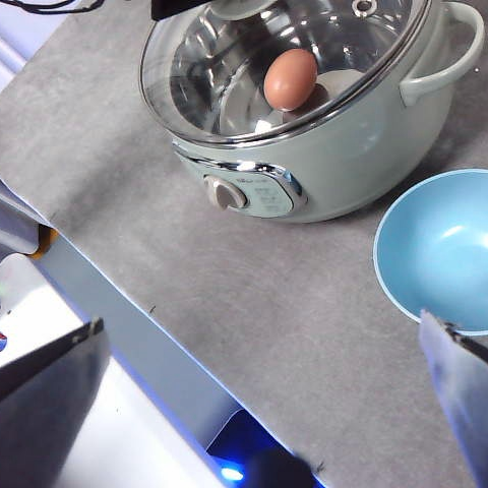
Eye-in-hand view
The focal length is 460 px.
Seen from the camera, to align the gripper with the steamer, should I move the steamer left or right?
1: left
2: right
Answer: 1
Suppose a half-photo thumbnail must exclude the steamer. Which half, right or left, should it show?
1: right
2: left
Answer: 2
